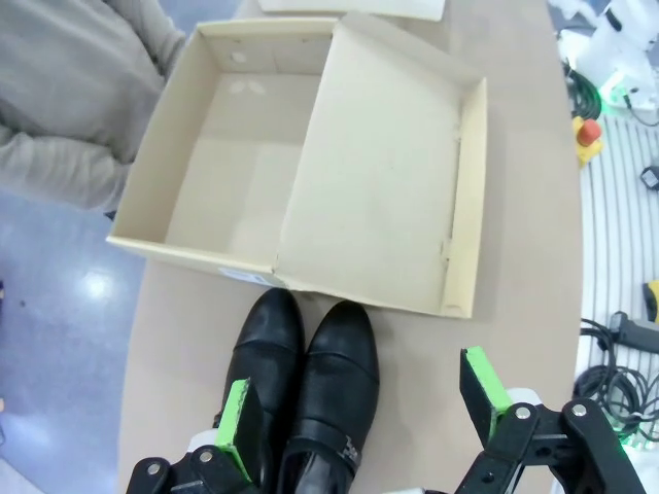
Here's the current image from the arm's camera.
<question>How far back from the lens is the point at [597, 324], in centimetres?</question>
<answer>It's roughly 51.7 centimetres from the lens.</answer>
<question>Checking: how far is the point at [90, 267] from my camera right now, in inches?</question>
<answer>Around 57.1 inches.</answer>
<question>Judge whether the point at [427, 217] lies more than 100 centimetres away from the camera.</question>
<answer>no</answer>
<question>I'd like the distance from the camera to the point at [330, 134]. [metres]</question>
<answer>The depth is 0.382 metres.</answer>
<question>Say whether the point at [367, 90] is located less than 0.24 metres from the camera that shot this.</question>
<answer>no</answer>
